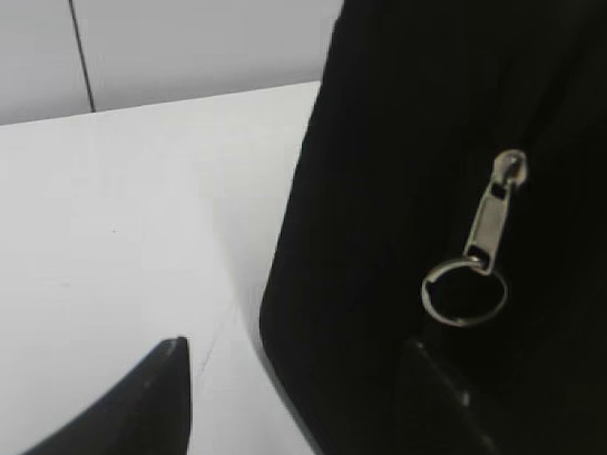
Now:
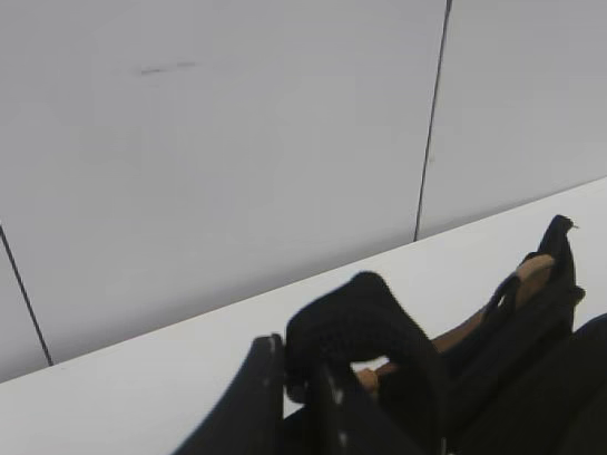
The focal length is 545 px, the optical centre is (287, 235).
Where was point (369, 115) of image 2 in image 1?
out of view
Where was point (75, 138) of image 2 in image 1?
out of view
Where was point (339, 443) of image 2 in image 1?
on the gripper
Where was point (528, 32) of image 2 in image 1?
out of view
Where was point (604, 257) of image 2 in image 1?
out of view
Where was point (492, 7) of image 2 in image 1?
out of view
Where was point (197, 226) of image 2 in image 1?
out of view
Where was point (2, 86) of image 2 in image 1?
out of view
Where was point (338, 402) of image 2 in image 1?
on the gripper
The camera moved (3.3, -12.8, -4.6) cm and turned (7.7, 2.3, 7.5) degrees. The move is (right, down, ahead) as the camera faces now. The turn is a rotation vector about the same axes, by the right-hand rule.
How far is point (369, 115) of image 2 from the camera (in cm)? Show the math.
Match in image 1: out of view, so can't triangulate
Depth by eye ≈ 50.6 cm
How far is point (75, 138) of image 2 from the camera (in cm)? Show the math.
Match in image 1: out of view, so can't triangulate
Depth by eye ≈ 39.3 cm
